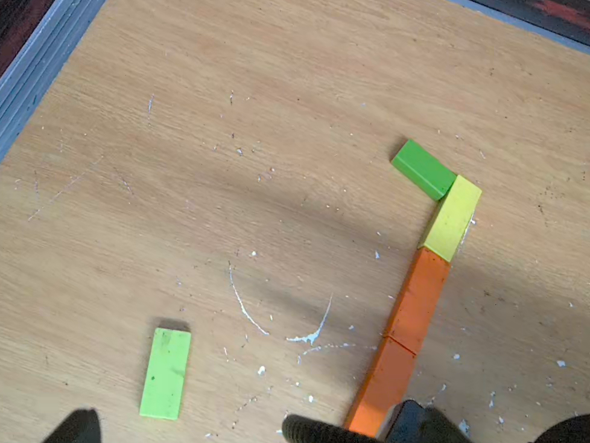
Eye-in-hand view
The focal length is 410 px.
* **the small green block at <416, 163> side relative to gripper (left/right):** Right
* **the small green block at <416, 163> depth:** 42 centimeters
* **fingertips → the short green block at <171, 342>:** 25 centimeters
* **the yellow plank at <456, 206> fingertip range:** 38 centimeters
* **the orange block at <428, 272> fingertip range:** 33 centimeters
